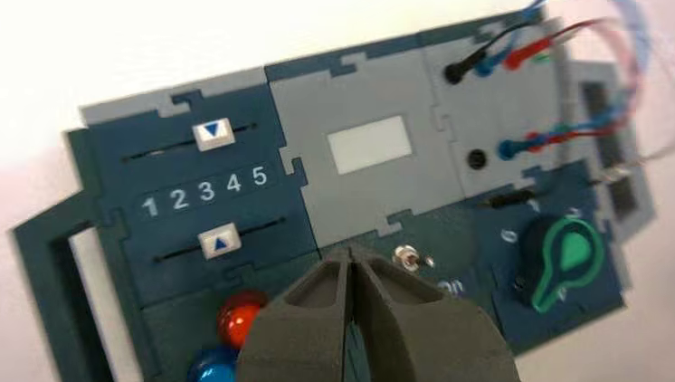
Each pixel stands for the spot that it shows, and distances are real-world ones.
Q: I'm wondering how far the spot at (x=521, y=176) is from the spot at (x=205, y=12). A rough figure will do. Spell it out.
A: Twenty-six centimetres
Q: Please tell me the depth of the spot at (x=315, y=278) as seen from the camera. A rough figure will do. Spell it out.
A: Ten centimetres
Q: Tell me how far into the scene the spot at (x=527, y=161) sits, measured from the camera. A rough figure will do. Spell it out.
A: Twenty-six centimetres
